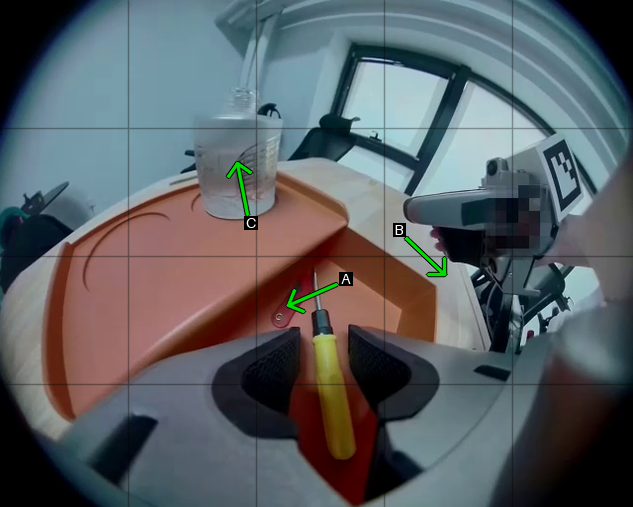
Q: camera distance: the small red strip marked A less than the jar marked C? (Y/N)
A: N.
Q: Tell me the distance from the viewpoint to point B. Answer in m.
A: 0.255m.
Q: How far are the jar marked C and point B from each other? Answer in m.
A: 0.368m.
